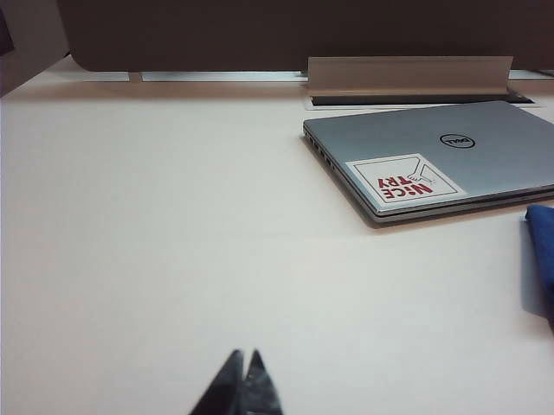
Operator: From the wrist camera view, how far is the laptop from the fingertips?
Robot: 39.2 cm
Operator: Hey, is the blue rag within 20 cm of your fingertips right now? True or false?
Robot: false
